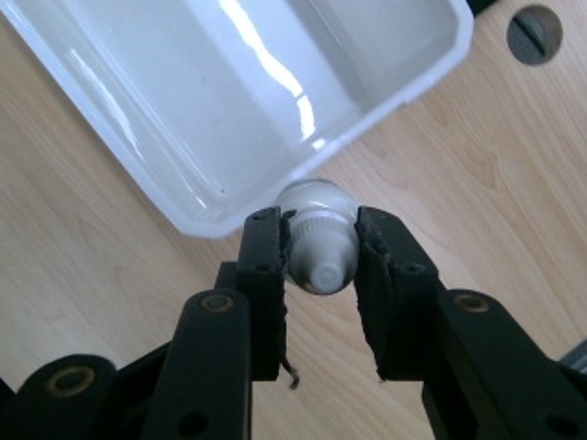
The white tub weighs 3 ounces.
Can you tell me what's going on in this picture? A black gripper is holding a small whitish bottle beside a shiny white tub on a light wood-grain surface.
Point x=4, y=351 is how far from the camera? 30.4 cm
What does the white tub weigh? The white tub weighs 3 ounces.
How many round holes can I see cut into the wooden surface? There is one round hole in the wooden surface.
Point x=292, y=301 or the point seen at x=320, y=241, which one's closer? the point seen at x=320, y=241
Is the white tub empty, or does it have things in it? It looks empty.
